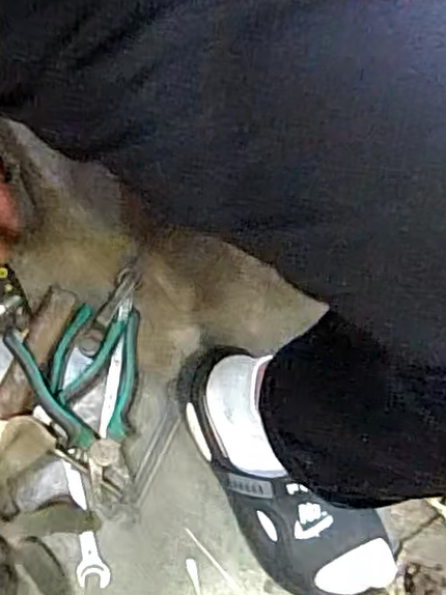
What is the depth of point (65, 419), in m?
0.651
